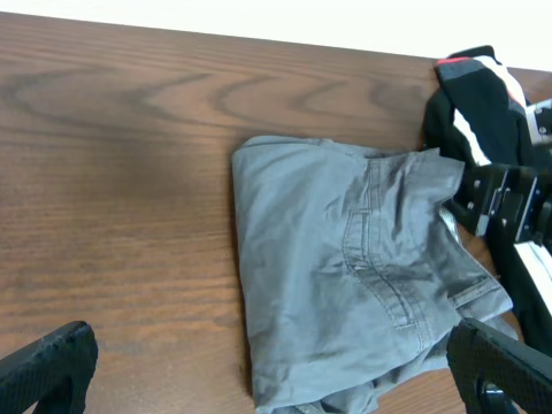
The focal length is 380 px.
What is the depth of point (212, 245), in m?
0.364
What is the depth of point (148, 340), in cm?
31.1
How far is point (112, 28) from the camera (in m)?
0.417
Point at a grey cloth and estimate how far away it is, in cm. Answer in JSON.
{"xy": [365, 281], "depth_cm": 35.5}
